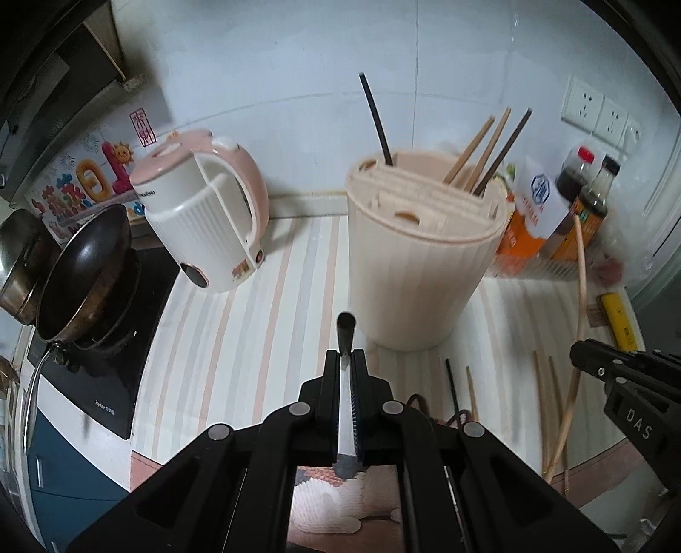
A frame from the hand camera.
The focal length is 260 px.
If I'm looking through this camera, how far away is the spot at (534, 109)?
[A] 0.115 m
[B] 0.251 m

B

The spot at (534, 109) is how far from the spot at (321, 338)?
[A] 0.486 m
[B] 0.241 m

A

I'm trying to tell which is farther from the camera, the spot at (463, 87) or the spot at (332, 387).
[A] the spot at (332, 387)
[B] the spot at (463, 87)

B

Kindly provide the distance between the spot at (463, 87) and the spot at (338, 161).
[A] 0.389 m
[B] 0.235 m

B

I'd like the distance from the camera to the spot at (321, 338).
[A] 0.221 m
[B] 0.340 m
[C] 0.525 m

B

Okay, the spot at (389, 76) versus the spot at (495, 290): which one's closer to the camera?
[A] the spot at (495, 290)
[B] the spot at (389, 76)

B

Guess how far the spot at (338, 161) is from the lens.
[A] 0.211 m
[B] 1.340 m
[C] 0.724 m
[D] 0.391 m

D

